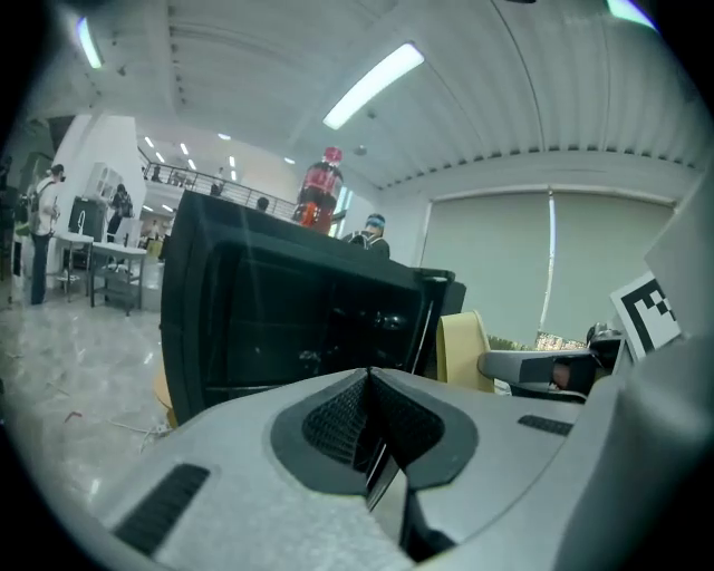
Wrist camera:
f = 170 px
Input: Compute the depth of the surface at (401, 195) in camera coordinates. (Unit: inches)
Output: 108.0 inches
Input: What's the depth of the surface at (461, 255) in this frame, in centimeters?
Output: 202.8 centimeters
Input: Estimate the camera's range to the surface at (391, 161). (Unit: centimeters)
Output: 221.9 centimeters
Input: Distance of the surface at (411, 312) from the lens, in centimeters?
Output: 31.1 centimeters
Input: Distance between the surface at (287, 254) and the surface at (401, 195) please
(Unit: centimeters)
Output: 312.9 centimeters
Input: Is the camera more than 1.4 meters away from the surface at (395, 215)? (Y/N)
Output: Y
